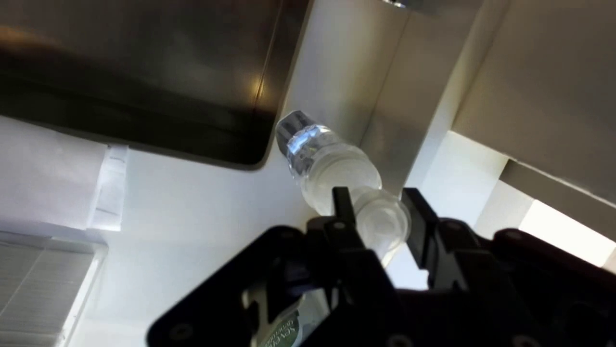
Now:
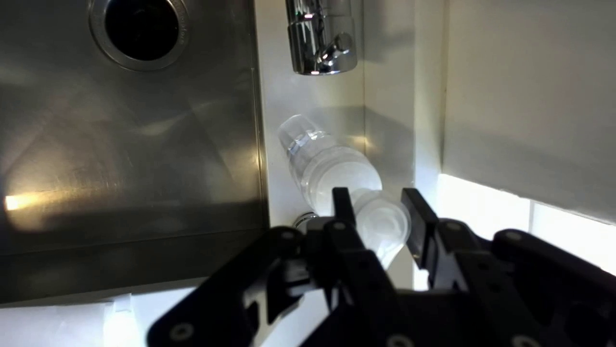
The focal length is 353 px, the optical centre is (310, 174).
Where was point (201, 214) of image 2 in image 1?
[193, 101]
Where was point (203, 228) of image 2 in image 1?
[191, 116]
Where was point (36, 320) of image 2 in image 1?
[33, 137]
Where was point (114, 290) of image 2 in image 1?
[109, 138]
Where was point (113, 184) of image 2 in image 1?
[113, 37]
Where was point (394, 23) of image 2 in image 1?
out of view
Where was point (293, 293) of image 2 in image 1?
on the gripper
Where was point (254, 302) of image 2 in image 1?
on the gripper
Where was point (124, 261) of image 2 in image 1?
[112, 117]
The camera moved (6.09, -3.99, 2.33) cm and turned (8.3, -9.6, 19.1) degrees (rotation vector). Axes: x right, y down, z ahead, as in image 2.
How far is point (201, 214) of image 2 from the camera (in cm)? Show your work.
Same point in image 1: (193, 101)
Lens distortion: small
Corrected for the turn = (193, 101) rotated by (-8.3, 9.6, -19.1) degrees = (248, 185)
Shift in x = 248 - 201 = 47 px
Pixels from centre = 248 - 310 = -62 px
Depth = (focal length * move right - pixels from centre * move ahead) / shift = (353 * 6.09 - (-62) * 2.33) / 47 = (2149.77 - (-144.46)) / 47 = 2294.23 / 47 = 48.8 cm
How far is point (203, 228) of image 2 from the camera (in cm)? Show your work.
Same point in image 1: (191, 116)
Lens distortion: small
Corrected for the turn = (191, 116) rotated by (-8.3, 9.6, -19.1) degrees = (250, 199)
Shift in x = 250 - 203 = 47 px
Pixels from centre = 250 - 310 = -60 px
Depth = (focal length * move right - pixels from centre * move ahead) / shift = (353 * 6.09 - (-60) * 2.33) / 47 = (2149.77 - (-139.8)) / 47 = 2289.57 / 47 = 48.7 cm
